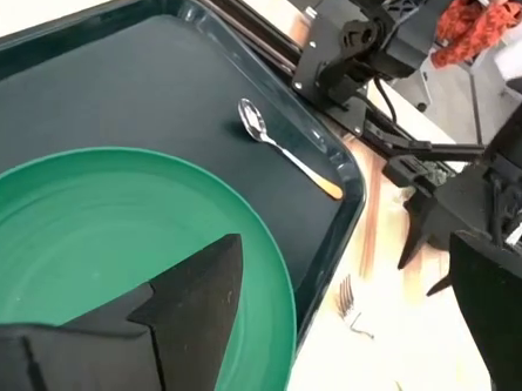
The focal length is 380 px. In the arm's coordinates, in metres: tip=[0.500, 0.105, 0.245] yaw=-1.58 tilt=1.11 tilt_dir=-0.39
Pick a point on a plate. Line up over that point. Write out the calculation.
Plate: at (96, 215)
Where the gripper would land: (119, 373)
Error right in the image ≈ -0.052 m
Error up in the image ≈ 0.103 m
Image right, in the arm's axes = (cos(yaw), sin(yaw)) = (cos(-1.58), sin(-1.58)) = (-0.009, -1.000)
Image up, in the arm's axes = (-sin(yaw), cos(yaw)) = (1.000, -0.009)
Move = error right × image right + error up × image up = -0.052 × (-0.009, -1.000) + 0.103 × (1.000, -0.009) = (0.103, 0.051) m
Target = tip + move = (0.500, 0.105) + (0.103, 0.051) = (0.603, 0.156) m
Distance to move = √(0.103² + 0.051²) = 0.115 m
Lined up before moving (within 0.02 m)? 0.115 ≥ 0.02, so no
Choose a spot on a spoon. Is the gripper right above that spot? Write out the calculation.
Spoon: at (250, 114)
Where the gripper would land: (119, 373)
Error right in the image ≈ 0.059 m
Error up in the image ≈ 0.274 m
Image right, in the arm's axes = (cos(yaw), sin(yaw)) = (cos(-1.58), sin(-1.58)) = (-0.009, -1.000)
Image up, in the arm's axes = (-sin(yaw), cos(yaw)) = (1.000, -0.009)
Move = error right × image right + error up × image up = 0.059 × (-0.009, -1.000) + 0.274 × (1.000, -0.009) = (0.273, -0.061) m
Target = tip + move = (0.500, 0.105) + (0.273, -0.061) = (0.773, 0.044) m
Distance to move = √(0.273² + (-0.061)²) = 0.280 m
Lined up (within 0.02 m)? 0.280 ≥ 0.02, so no
